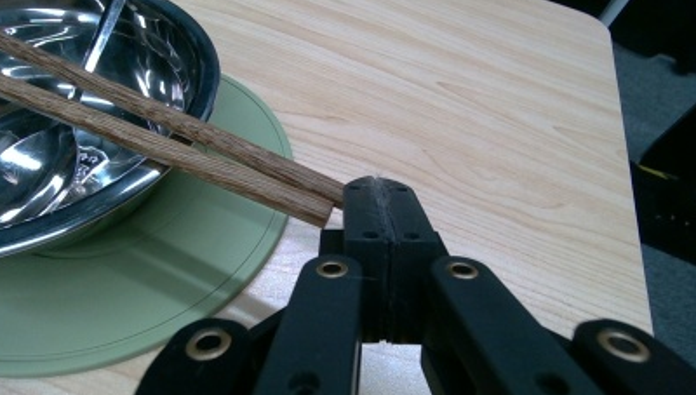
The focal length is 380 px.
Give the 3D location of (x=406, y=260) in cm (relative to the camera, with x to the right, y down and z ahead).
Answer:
(1.2, 1.3, 7.7)

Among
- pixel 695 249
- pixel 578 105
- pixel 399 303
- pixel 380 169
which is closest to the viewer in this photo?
pixel 399 303

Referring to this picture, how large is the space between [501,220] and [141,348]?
0.160m

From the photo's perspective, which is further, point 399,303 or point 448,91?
point 448,91

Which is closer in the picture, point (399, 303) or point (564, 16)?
point (399, 303)

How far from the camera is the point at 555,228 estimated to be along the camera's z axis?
186mm

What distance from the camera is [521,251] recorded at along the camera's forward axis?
0.175 m

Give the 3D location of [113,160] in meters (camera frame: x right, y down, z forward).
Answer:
(-0.098, -0.015, 0.156)

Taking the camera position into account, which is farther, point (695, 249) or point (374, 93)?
point (695, 249)

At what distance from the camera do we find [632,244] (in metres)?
0.188

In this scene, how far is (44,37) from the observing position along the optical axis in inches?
6.19

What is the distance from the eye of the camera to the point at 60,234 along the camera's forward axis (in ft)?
0.306

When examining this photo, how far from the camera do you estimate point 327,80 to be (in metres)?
0.223

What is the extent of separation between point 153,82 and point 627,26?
2.056 m

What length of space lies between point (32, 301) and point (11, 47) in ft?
0.269

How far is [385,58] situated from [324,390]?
230 mm

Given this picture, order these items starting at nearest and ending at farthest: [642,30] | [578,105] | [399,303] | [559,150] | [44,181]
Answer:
[399,303], [44,181], [559,150], [578,105], [642,30]

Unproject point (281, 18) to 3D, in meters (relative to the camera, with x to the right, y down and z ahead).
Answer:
(-0.045, -0.121, 0.253)

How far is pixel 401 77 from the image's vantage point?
0.236 meters

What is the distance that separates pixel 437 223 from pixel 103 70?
0.523 feet

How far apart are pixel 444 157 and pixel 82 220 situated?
0.162 m

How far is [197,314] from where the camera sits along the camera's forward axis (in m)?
0.132

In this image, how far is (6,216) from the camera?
127 mm
